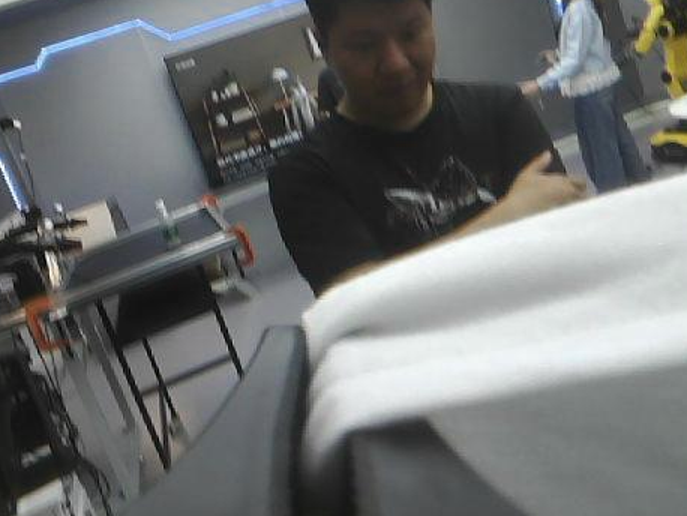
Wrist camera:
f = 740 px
Question: Let me know the depth of the surface at (x=119, y=401). Roughly is fine.
Answer: Approx. 339 cm

Question: When you look at this photo, can you tell me which of the two, the surface at (x=50, y=303) or the surface at (x=101, y=30), is positioned farther away from the camera that took it?
Answer: The surface at (x=101, y=30)

Question: From this vantage point, how far off is the surface at (x=149, y=83)? Roughly is fine.
Answer: Approx. 539 cm

Question: I'd like the distance from the camera to the surface at (x=159, y=288). Roughly is fine.
Answer: Approx. 300 cm

Question: Which sits closer to the camera, the surface at (x=311, y=324) or the surface at (x=273, y=68), in this frame?
Answer: The surface at (x=311, y=324)

Question: From the surface at (x=159, y=288), how far is the surface at (x=311, y=324)? Roughly is fine.
Answer: Approx. 298 cm

Question: What's the as-the-crow-flies distance from the surface at (x=273, y=68) to the surface at (x=101, y=30)? Roughly is fine.
Answer: Approx. 129 cm

